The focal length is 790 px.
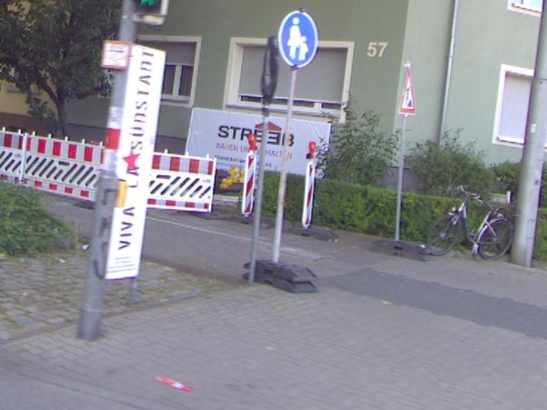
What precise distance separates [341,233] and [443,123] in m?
4.75

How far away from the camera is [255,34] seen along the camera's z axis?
18539 millimetres

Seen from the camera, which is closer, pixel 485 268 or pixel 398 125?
pixel 485 268

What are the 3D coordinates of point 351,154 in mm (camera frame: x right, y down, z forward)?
(1379, -907, 14720)

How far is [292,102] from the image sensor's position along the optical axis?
1881 centimetres

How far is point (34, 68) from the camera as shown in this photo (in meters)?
17.3

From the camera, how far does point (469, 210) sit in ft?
45.4

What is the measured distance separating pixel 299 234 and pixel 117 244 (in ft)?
23.6

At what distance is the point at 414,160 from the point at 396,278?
416cm

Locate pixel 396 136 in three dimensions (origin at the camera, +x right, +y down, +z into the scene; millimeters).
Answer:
(2208, -1227, 14952)

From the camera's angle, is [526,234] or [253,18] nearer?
[526,234]

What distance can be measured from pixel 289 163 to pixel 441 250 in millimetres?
4576

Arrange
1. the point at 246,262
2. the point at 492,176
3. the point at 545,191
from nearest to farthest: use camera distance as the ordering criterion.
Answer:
the point at 246,262, the point at 492,176, the point at 545,191

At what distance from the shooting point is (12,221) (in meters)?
8.94

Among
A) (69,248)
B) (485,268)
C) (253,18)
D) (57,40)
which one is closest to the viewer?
(69,248)

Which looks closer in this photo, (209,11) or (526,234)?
(526,234)

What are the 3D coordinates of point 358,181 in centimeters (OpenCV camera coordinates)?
(150, -43, 1477)

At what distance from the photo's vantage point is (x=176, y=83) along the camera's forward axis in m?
19.9

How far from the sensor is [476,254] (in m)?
13.8

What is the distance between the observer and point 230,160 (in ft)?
58.3

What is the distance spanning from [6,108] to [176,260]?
50.8ft

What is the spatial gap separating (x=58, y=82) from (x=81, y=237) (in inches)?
406

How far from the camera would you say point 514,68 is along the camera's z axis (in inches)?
722
